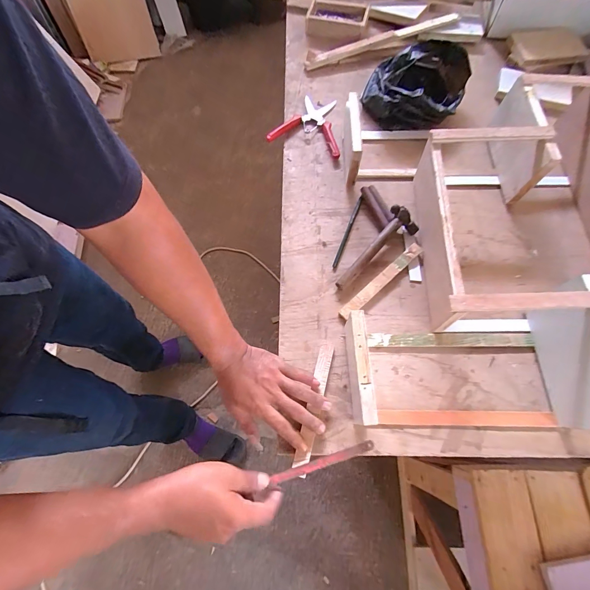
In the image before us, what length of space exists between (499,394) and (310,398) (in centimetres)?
28.1

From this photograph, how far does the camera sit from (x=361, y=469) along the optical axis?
41.06 inches

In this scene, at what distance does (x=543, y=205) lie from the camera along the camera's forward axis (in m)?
0.574

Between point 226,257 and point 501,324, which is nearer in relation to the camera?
point 501,324

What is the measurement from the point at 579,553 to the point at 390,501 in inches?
22.51

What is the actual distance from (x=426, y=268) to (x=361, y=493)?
2.800 feet

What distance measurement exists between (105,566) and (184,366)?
0.629 meters

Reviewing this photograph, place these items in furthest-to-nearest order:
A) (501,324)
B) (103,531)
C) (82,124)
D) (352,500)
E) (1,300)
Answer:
(352,500)
(501,324)
(1,300)
(103,531)
(82,124)

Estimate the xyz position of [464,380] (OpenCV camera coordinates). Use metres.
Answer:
(0.257, 0.130, 0.476)

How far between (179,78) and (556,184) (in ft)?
5.898

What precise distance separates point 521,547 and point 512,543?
0.046 feet

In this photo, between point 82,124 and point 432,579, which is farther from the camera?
point 432,579

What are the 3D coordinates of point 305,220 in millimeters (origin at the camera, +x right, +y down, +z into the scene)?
(20, -138, 583)

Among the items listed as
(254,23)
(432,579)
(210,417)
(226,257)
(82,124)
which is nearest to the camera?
(82,124)

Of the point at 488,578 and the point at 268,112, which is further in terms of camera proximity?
the point at 268,112

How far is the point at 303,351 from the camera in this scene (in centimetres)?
50.1

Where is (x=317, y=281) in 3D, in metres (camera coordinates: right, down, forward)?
(0.039, -0.024, 0.544)

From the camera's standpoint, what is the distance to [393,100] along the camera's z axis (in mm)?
597

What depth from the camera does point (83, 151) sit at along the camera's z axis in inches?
9.66

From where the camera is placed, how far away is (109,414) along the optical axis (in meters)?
0.674

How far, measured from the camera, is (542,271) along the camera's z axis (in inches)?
20.60

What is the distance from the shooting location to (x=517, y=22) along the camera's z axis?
65.8 centimetres

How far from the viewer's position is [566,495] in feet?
1.771
